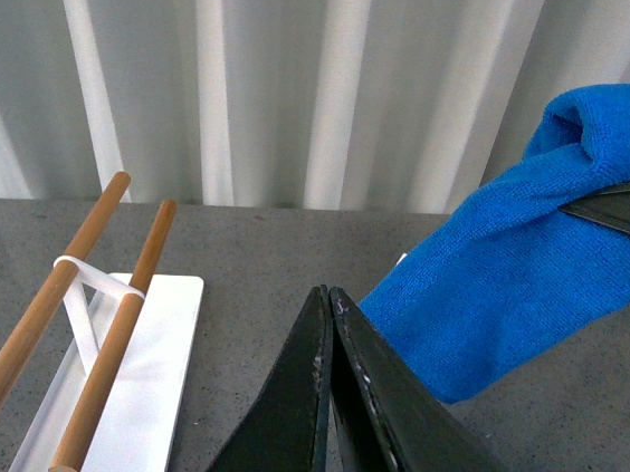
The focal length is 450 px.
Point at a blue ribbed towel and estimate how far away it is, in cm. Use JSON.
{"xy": [515, 273], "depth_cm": 21.3}
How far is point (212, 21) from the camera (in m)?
0.479
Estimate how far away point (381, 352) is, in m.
0.076
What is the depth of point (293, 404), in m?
0.064
